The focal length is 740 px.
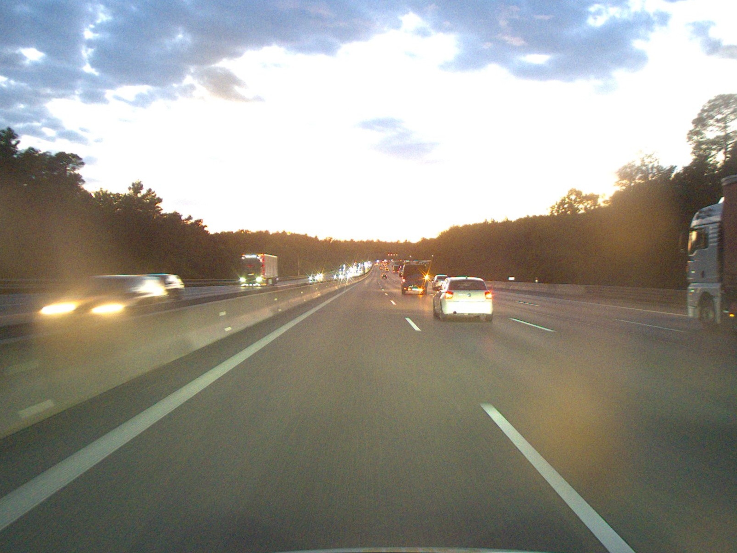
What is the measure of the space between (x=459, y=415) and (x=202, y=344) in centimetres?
809

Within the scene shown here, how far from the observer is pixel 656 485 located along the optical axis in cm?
544

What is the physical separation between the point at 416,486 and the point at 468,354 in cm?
914

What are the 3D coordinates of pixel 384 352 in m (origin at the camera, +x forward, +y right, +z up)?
(14.54, 0.31, -1.41)

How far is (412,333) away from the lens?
63.5 ft

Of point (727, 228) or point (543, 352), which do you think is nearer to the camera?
point (543, 352)

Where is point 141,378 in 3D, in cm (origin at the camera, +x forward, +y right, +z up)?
(1078, -327, -139)

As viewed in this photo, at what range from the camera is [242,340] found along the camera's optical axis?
1658 centimetres

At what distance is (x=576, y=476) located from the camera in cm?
572

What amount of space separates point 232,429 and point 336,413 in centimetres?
128

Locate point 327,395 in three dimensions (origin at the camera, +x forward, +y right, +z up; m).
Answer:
(9.40, -0.52, -1.43)

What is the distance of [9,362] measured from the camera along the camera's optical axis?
288 inches

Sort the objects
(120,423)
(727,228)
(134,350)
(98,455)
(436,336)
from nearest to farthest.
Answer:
(98,455), (120,423), (134,350), (436,336), (727,228)

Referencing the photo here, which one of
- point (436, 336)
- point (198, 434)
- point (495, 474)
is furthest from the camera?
point (436, 336)

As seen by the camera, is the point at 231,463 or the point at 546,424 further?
the point at 546,424

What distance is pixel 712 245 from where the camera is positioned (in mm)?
20865

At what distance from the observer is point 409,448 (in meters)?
6.54

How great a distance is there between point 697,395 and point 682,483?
14.6 feet

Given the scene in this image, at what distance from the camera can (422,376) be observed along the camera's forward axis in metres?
11.1

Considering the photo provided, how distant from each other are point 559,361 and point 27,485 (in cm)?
988

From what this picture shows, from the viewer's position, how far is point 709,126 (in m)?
77.2

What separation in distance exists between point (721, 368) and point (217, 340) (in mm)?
10068

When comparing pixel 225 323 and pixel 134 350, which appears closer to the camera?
pixel 134 350
